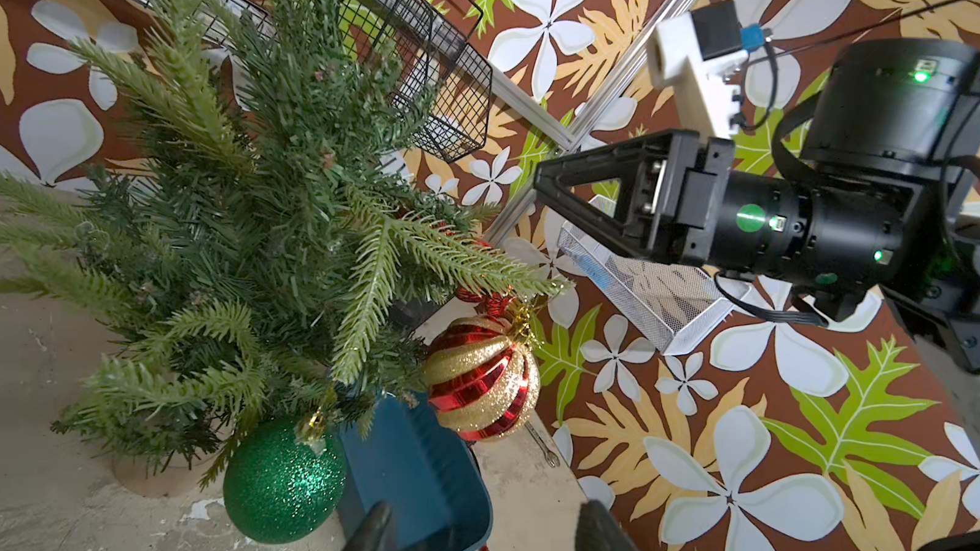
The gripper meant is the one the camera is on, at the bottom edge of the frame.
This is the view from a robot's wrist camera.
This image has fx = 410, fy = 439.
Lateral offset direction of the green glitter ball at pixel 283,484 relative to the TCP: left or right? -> left
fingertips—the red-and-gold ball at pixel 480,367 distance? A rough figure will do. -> 143 millimeters
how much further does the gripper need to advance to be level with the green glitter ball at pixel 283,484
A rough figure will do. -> 71 millimeters
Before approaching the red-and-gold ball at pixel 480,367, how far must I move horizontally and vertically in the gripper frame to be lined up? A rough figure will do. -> left: 4 millimeters / down: 55 millimeters
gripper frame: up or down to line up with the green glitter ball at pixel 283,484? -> down
